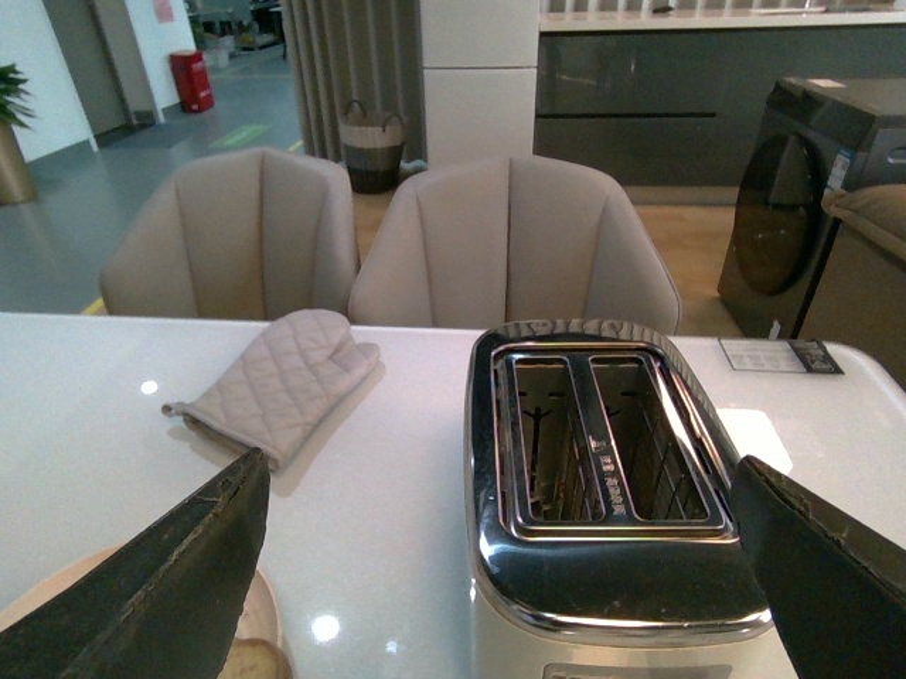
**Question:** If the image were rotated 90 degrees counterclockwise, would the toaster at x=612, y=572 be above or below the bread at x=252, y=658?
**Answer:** Above

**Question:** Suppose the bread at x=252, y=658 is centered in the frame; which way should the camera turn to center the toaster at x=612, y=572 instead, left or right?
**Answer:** Right

